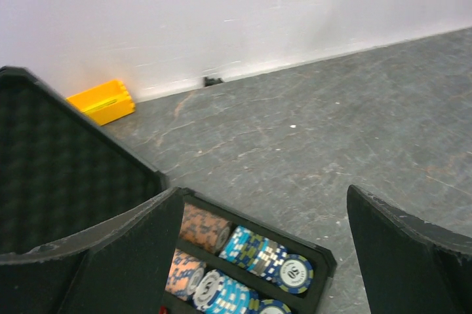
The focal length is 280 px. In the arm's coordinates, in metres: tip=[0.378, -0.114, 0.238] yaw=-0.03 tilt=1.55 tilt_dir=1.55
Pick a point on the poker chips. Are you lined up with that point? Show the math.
Poker chips: pixel (251, 252)
Spot straight below the gripper: (272, 280)
Gap right in the image ≈ -0.021 m
Gap up in the image ≈ 0.024 m
Image right, in the arm's axes = (cos(yaw), sin(yaw)) = (cos(-0.03), sin(-0.03)) = (1.000, -0.030)
Image up, in the arm's axes = (-sin(yaw), cos(yaw)) = (0.030, 1.000)
Move = gap right × image right + gap up × image up = -0.021 × (1.000, -0.030) + 0.024 × (0.030, 1.000) = (-0.020, 0.025) m
Target = tip + move = (0.378, -0.114) + (-0.020, 0.025) = (0.358, -0.089) m
Length of the move = √((-0.020)² + 0.025²) = 0.032 m
Lined up (within 0.02 m)? 0.032 ≥ 0.02, so no
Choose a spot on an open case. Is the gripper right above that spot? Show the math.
Open case: pixel (44, 163)
Spot straight below the gripper: (272, 280)
Gap right in the image ≈ -0.242 m
Gap up in the image ≈ 0.105 m
Image right, in the arm's axes = (cos(yaw), sin(yaw)) = (cos(-0.03), sin(-0.03)) = (1.000, -0.030)
Image up, in the arm's axes = (-sin(yaw), cos(yaw)) = (0.030, 1.000)
Move = gap right × image right + gap up × image up = -0.242 × (1.000, -0.030) + 0.105 × (0.030, 1.000) = (-0.239, 0.112) m
Target = tip + move = (0.378, -0.114) + (-0.239, 0.112) = (0.139, -0.002) m
Length of the move = √((-0.239)² + 0.112²) = 0.264 m
Lined up (within 0.02 m)? 0.264 ≥ 0.02, so no
